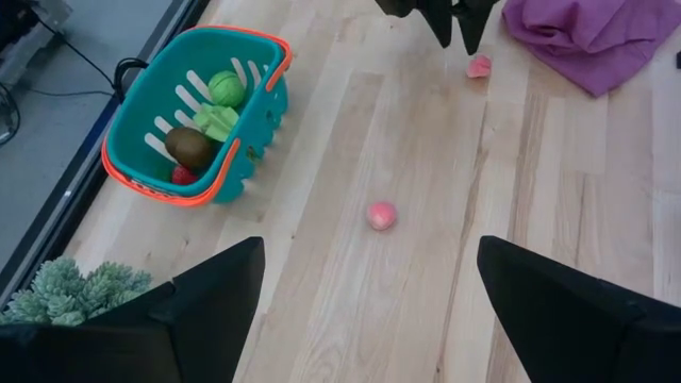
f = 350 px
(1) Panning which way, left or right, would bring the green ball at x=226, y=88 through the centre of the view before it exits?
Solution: Left
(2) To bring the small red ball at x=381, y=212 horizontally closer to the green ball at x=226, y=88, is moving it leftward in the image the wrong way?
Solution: No
